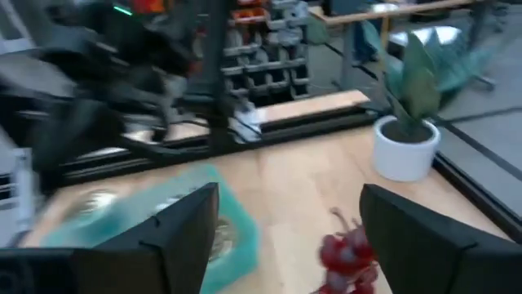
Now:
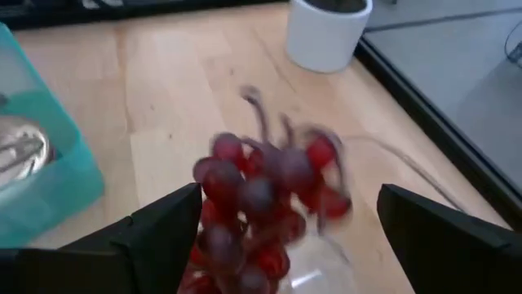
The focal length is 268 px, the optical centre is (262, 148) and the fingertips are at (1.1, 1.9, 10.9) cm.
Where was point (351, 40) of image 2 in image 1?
[424, 160]
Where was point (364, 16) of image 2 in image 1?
[433, 143]
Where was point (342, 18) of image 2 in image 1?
[414, 146]
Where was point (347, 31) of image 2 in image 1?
[420, 155]
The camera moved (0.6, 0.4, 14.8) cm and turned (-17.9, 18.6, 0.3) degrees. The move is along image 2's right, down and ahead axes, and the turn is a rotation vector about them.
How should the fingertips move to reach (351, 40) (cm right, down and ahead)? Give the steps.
In image 1: (424, 160)
Lens distortion: small
Without the rotation = (424, 160) rotated by (17.9, -18.6, -0.3) degrees = (324, 77)
Disparity in y = 77 - 40 = 37 px
Pixels from centre = 77 - 148 = -71 px
Depth = (focal length * move down - pixels from centre * move ahead) / disparity = (268 * 0.4 - (-71) * 14.8) / 37 = (107.2 - (-1050.8)) / 37 = 1158 / 37 = 31.3 cm
Right of the camera = (x - centre x) * depth / focal length = (351 - 262) * 31.3 / 268 = 10.4 cm
Down from the camera = (y - centre y) * depth / focal length = (40 - 148) * 31.3 / 268 = -12.6 cm
Offset = (right, down, depth) - fingertips = (10.4, -12.6, 31.3) - (1.1, 1.9, 10.9) = (9.3, -14.5, 20.4) cm
Between the fingers? no
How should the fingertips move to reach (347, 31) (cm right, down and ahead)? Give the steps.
In image 1: (420, 155)
Lens distortion: small
Without the rotation = (420, 155) rotated by (17.9, -18.6, -0.3) degrees = (322, 72)
Disparity in y = 72 - 31 = 41 px
Pixels from centre = 72 - 148 = -76 px
Depth = (focal length * move down - pixels from centre * move ahead) / disparity = (268 * 0.4 - (-76) * 14.8) / 41 = (107.2 - (-1124.8)) / 41 = 1232 / 41 = 30.0 cm
Right of the camera = (x - centre x) * depth / focal length = (347 - 262) * 30.0 / 268 = 9.5 cm
Down from the camera = (y - centre y) * depth / focal length = (31 - 148) * 30.0 / 268 = -13.1 cm
Offset = (right, down, depth) - fingertips = (9.5, -13.1, 30.0) - (1.1, 1.9, 10.9) = (8.4, -15.0, 19.1) cm
Between the fingers? no
